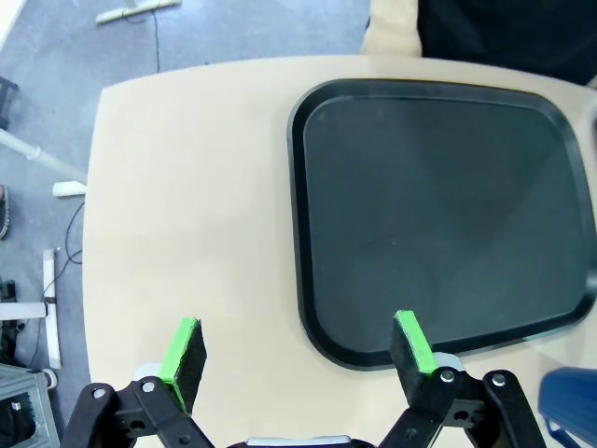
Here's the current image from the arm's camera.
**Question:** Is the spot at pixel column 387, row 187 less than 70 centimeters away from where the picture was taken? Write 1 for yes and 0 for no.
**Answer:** 1

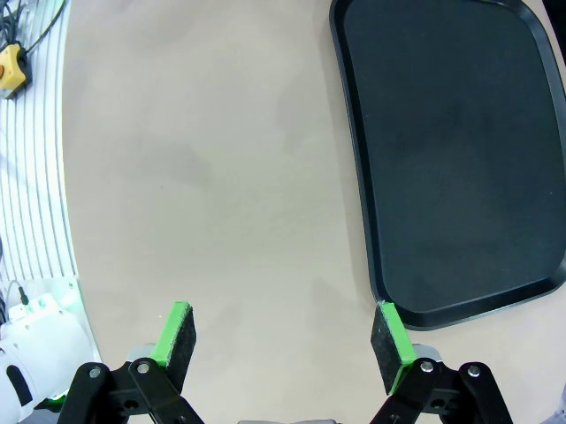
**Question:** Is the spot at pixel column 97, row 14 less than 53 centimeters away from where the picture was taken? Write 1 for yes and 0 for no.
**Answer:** 1

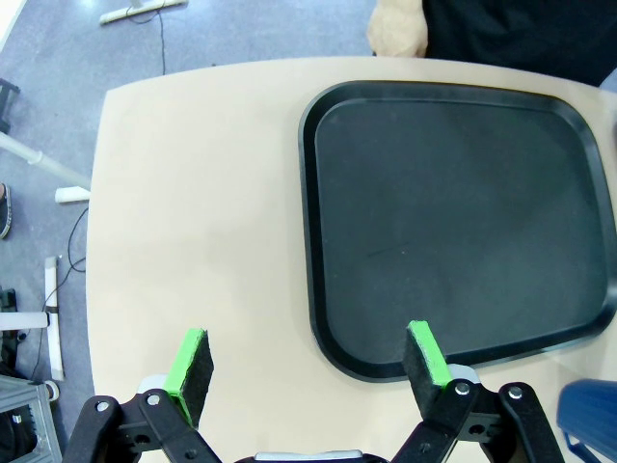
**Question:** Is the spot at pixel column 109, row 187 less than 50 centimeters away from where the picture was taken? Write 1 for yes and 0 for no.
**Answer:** 1

